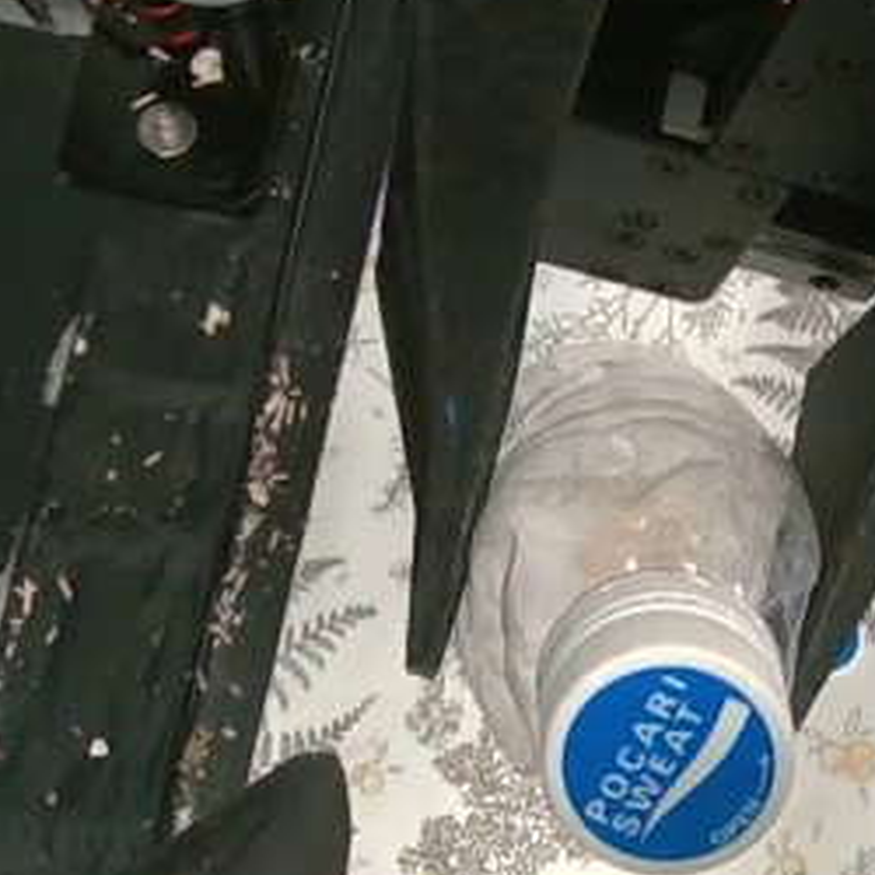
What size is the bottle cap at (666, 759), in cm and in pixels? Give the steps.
Physical span ≈ 3.7 cm
Edge pixels: (666, 575), (666, 873)
Apparent span = 873 − 575 = 298 px
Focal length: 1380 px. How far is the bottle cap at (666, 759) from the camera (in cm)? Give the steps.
Distance = focal length × physical span ÷ apparent span = 1380 × 3.7 ÷ 298 = 17.1 cm
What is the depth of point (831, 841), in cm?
45.6
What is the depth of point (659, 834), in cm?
16.0
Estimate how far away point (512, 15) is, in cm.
15.9
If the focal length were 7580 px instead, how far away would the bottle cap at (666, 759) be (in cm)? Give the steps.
Distance = focal length × physical span ÷ apparent span = 7580 × 3.7 ÷ 298 = 94.1 cm
